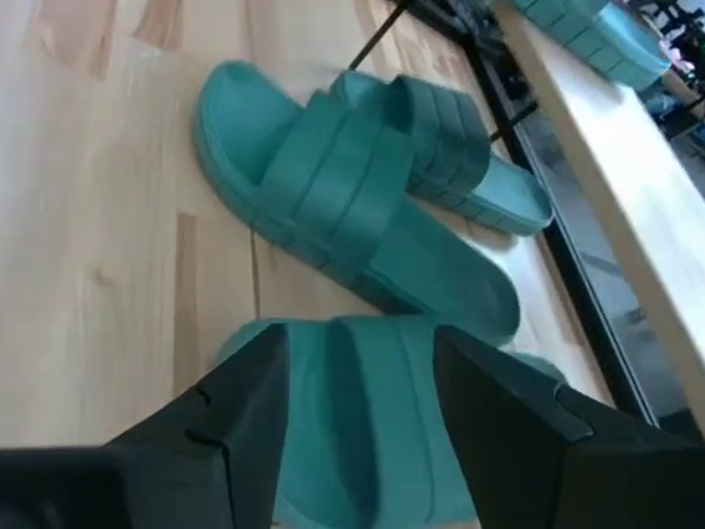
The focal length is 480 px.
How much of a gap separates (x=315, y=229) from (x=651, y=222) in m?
0.174

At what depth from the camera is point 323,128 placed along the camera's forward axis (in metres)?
0.278

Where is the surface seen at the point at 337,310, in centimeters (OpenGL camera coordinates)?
(-1.0, -2.8, -29.3)

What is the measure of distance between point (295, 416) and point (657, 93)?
3671 mm

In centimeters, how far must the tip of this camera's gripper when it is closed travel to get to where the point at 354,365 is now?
11.2

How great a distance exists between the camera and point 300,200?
0.264 m

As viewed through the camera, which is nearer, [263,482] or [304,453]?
[263,482]

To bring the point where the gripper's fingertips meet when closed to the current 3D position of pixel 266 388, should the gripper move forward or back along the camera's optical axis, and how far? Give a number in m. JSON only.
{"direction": "back", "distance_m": 0.030}

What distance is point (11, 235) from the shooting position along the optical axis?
0.196m

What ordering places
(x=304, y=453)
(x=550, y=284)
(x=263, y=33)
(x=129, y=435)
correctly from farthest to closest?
(x=550, y=284) → (x=263, y=33) → (x=304, y=453) → (x=129, y=435)

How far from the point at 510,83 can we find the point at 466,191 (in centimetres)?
34.4

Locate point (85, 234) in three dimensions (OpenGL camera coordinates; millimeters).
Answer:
(-125, 14, -217)

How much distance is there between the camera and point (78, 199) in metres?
0.224

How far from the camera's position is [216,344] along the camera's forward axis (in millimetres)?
233

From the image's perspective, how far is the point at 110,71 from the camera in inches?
10.80

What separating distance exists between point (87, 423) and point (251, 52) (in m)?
0.299

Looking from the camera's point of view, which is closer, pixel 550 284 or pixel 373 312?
pixel 373 312

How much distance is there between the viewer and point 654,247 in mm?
228

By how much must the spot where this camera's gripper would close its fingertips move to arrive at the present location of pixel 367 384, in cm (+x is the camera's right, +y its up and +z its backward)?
(0.2, -3.5, -10.2)

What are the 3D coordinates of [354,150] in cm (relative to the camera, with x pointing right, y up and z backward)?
(0.1, 6.7, -28.1)

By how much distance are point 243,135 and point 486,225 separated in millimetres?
264

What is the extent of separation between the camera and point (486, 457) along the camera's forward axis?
8.1cm

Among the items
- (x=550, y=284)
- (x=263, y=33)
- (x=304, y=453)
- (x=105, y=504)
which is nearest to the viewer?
(x=105, y=504)

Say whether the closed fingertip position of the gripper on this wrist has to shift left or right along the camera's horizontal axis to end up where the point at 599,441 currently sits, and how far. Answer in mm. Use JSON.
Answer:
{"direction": "right", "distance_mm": 25}

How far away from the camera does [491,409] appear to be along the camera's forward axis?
7.9 cm

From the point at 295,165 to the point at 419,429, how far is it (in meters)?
0.150

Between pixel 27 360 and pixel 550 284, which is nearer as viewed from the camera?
pixel 27 360
